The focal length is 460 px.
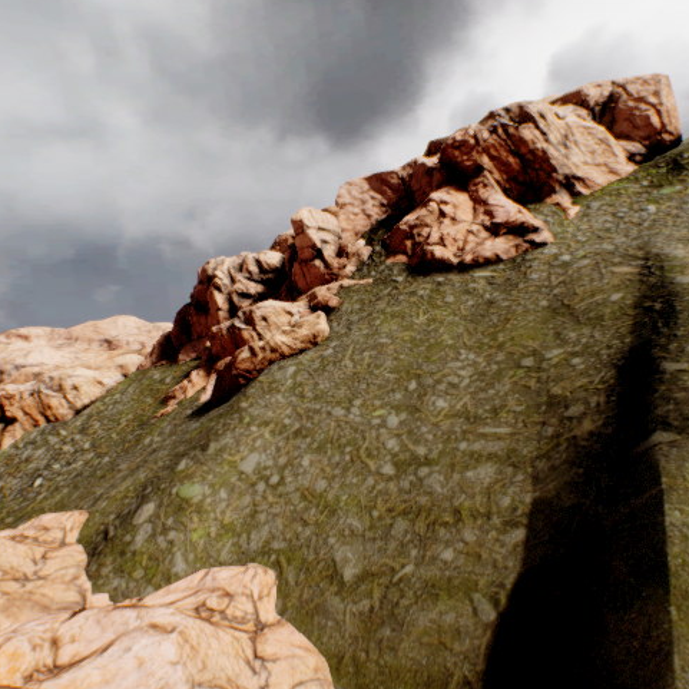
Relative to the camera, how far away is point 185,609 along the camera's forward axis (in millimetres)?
17725

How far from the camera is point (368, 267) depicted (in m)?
47.2

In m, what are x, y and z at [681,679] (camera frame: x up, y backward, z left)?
(-6.22, -8.34, -6.25)

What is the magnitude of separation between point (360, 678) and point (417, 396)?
15.9 m

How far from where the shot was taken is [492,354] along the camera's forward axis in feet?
95.1

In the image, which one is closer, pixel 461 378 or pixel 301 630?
pixel 301 630

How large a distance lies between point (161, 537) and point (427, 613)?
1511cm

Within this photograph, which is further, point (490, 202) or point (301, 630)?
point (490, 202)

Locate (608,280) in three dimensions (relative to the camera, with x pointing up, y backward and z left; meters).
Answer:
(4.22, -29.70, -17.31)

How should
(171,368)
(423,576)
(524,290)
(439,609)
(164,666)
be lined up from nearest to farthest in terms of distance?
1. (164,666)
2. (439,609)
3. (423,576)
4. (524,290)
5. (171,368)

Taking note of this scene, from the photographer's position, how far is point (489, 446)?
22.0 metres

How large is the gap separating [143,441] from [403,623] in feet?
103

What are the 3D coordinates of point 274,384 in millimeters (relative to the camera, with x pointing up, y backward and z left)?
(-2964, -33885, 5135)

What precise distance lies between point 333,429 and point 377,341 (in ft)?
30.2

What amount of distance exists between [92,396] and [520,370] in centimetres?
5473

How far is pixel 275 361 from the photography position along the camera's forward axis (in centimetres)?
3687

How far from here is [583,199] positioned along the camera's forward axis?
1728 inches

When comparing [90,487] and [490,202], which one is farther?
[490,202]

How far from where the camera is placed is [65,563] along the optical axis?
2425 centimetres

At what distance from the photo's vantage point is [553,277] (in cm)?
3398

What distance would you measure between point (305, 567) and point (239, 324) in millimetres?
30019

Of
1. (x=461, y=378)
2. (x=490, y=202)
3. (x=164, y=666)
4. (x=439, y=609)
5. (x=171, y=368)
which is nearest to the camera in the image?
(x=164, y=666)

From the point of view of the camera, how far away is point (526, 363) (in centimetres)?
2654
